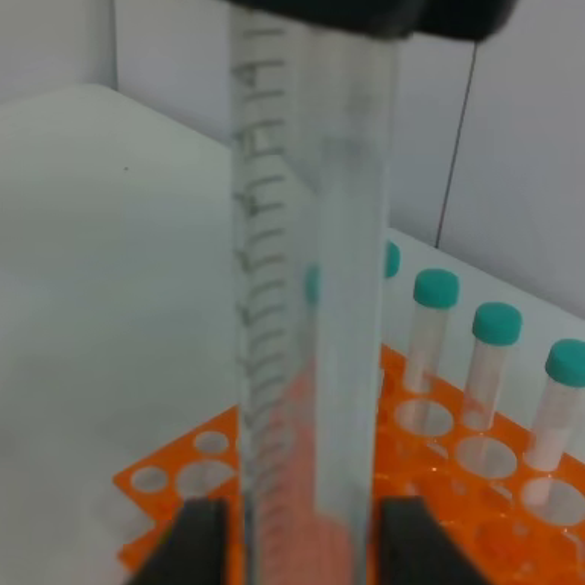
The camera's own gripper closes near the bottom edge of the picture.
**What is the lateral distance, with direction, from the gripper tips to the rack at (499, 569)? Use a full sentence.**
The side offset from the fingertips to the rack at (499, 569) works out to 8.9 cm to the right.

**Compute the distance along the gripper's forward axis from the finger tips to the rack at (499, 569). Use a full sentence.**
Projected onto the approach axis, the distance from the fingertips to the rack at (499, 569) comes to 20.2 cm.

